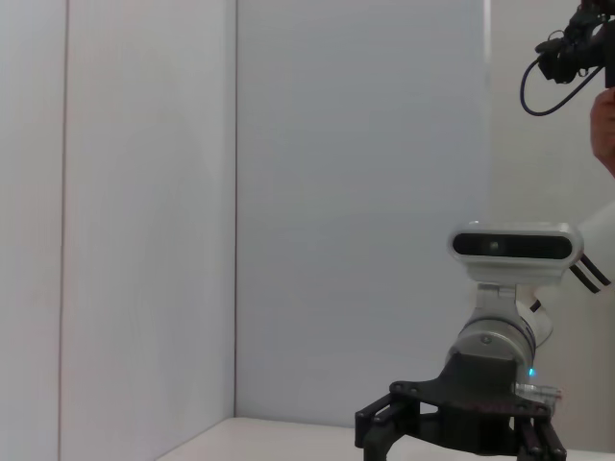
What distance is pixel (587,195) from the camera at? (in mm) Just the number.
1741
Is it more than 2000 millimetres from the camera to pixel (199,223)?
nope
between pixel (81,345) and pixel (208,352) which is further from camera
pixel (208,352)
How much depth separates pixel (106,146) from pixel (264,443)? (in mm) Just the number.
138
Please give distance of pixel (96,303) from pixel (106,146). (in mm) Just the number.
174
